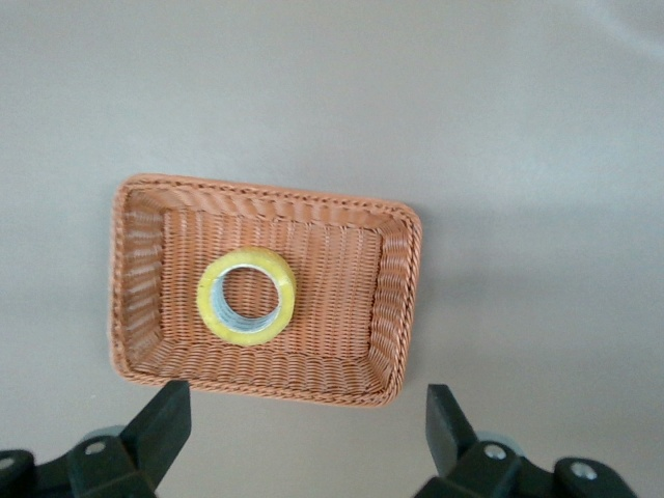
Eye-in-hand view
From where the picture was taken, the spot at x=597, y=142 is about 50.6 cm away.
The distance between the lens and the spot at x=411, y=424 is 55.0 cm.
Along the camera's viewing axis, the spot at x=452, y=66 is 48.8 cm out.
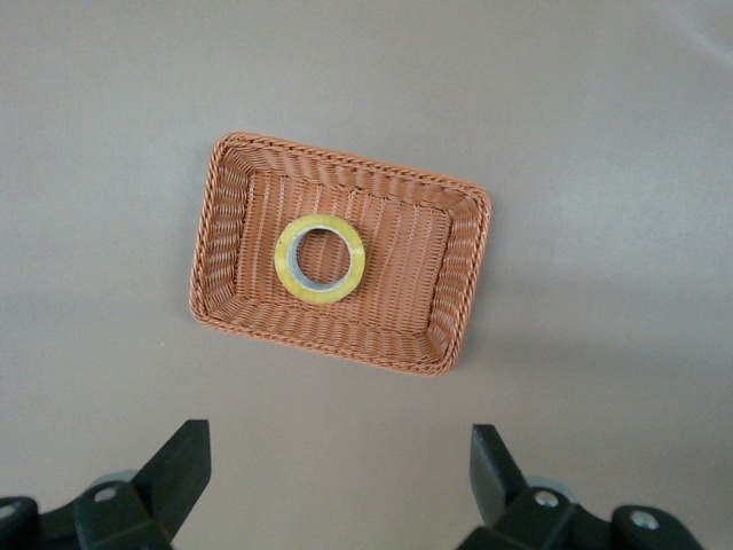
From where the picture was taken, the spot at x=351, y=528 is about 65.1 cm away.
The distance between the lens and the spot at x=708, y=462 is 62.7 cm.
Along the camera's viewing axis, the spot at x=411, y=210 is 58.9 cm out.
